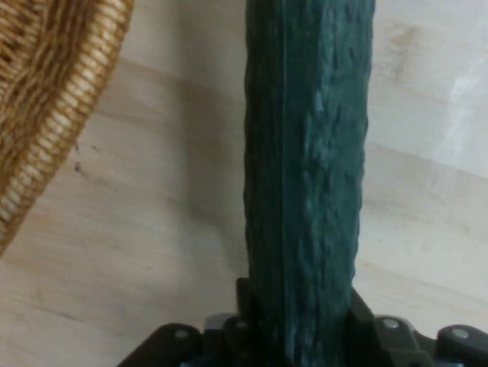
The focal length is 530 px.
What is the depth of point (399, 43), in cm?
21.3
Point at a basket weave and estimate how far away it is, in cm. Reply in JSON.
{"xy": [17, 70], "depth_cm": 20.9}
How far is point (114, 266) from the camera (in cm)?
22.7
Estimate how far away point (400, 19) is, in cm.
21.2
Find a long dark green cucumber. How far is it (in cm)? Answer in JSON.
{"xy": [308, 46], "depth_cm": 12.6}
